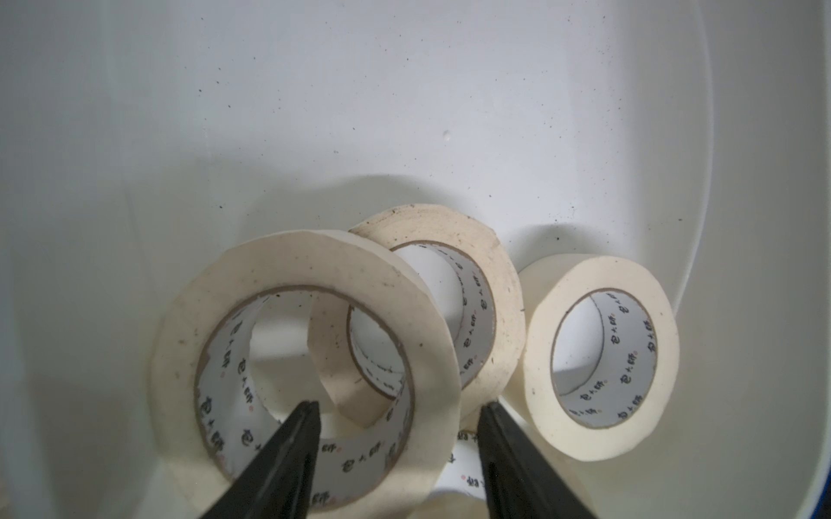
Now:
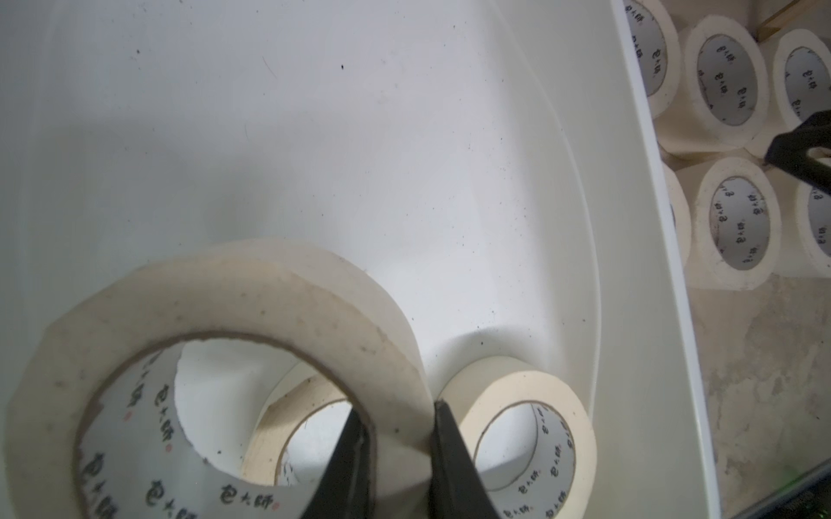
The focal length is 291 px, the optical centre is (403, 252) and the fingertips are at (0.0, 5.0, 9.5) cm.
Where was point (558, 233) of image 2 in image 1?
[657, 126]
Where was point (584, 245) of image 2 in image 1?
[695, 131]
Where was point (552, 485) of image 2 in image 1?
[624, 391]
